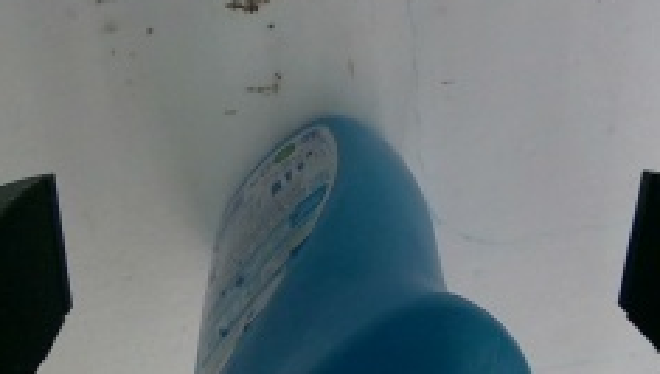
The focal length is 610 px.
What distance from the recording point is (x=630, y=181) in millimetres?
272

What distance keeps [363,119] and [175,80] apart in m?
0.077

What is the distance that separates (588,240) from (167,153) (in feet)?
0.612

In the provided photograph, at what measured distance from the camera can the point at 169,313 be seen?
0.270 meters

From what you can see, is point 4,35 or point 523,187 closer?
point 4,35

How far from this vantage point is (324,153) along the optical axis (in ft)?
0.684

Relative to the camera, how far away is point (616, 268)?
0.940 ft

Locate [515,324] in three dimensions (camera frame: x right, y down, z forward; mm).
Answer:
(84, 63, 292)

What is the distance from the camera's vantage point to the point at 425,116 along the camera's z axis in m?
0.251

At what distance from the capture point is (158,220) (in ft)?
0.834

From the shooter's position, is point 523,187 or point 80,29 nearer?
point 80,29

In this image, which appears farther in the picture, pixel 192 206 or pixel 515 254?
pixel 515 254

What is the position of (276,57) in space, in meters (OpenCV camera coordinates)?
(-0.021, -0.051, 0.235)

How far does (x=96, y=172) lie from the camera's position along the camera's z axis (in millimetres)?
244

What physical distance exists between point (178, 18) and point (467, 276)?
0.167 meters

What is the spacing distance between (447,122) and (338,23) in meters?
0.061

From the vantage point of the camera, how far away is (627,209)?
0.276 m
